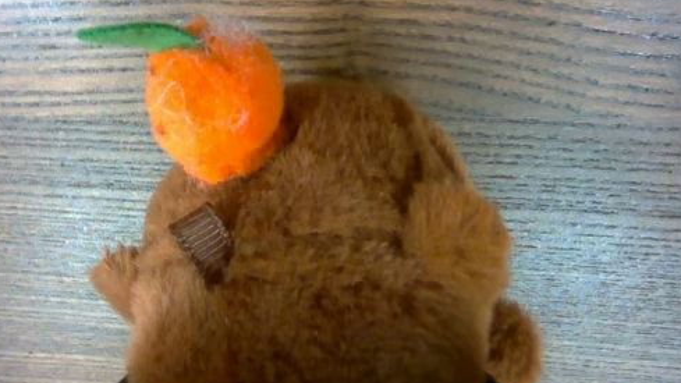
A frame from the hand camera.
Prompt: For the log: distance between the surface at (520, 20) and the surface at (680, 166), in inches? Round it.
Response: 2 in

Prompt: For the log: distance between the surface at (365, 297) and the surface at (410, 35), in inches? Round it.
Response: 2 in

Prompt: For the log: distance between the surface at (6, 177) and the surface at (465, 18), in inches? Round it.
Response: 5 in

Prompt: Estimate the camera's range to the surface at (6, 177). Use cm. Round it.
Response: 11 cm

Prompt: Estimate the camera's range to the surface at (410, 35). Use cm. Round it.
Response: 10 cm

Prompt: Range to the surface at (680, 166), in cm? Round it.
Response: 11 cm

